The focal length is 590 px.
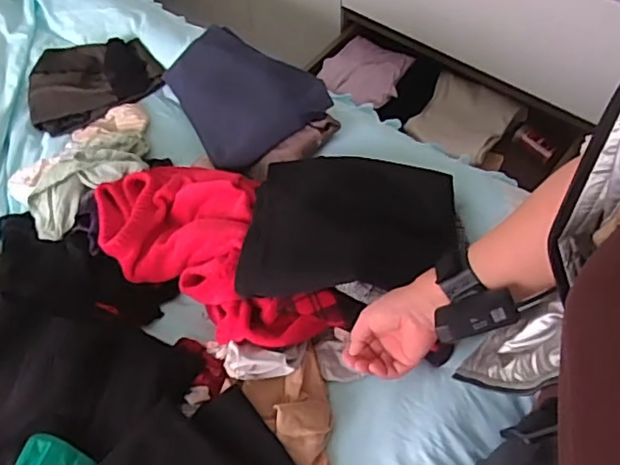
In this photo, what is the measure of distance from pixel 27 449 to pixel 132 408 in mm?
128

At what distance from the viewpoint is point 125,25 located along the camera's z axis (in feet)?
4.182

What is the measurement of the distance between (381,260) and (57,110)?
707 mm

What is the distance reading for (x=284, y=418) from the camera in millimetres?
739

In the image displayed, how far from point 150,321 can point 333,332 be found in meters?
0.275

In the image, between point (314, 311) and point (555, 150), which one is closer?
point (314, 311)

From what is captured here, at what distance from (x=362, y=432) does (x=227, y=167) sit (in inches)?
19.86

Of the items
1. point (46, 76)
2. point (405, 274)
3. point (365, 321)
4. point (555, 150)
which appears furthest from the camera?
point (555, 150)

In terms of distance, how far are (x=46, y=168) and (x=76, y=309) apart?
29.6cm

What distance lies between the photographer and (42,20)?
1320 mm

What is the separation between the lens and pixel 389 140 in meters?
1.074

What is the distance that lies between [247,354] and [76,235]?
380 mm

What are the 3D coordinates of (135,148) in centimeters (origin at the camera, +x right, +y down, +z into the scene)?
(-31.5, -15.2, 106.1)

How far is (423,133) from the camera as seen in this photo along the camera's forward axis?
1747mm

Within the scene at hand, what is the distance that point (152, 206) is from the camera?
37.02 inches

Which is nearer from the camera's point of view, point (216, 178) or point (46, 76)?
point (216, 178)

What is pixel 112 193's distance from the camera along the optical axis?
3.100ft

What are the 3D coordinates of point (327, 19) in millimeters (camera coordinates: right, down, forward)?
(54, -665, 1830)

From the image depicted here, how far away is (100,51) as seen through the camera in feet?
4.009

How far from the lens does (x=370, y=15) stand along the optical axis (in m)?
1.749

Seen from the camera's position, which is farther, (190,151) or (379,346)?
(190,151)

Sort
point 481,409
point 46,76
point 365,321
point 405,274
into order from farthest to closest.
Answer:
point 46,76, point 405,274, point 481,409, point 365,321

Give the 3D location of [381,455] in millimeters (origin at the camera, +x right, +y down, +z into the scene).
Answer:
(93, 287, 757)
